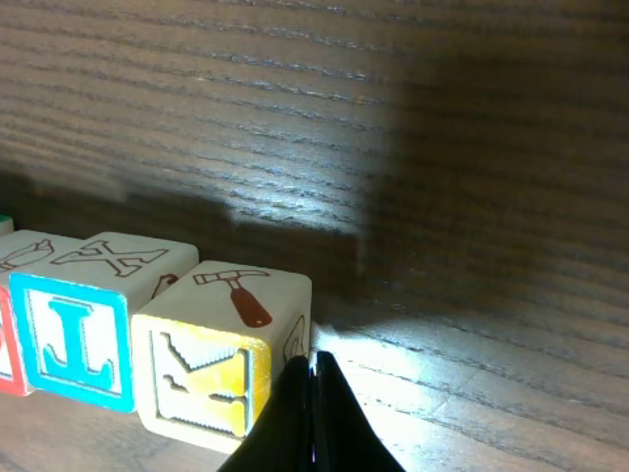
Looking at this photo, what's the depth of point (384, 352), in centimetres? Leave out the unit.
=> 10.4
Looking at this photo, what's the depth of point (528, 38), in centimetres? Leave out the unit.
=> 7.8
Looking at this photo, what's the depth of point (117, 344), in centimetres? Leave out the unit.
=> 8.4
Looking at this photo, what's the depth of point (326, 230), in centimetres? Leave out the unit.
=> 9.8
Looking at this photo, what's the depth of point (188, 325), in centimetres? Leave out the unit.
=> 8.0
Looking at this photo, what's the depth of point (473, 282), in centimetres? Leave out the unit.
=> 9.4
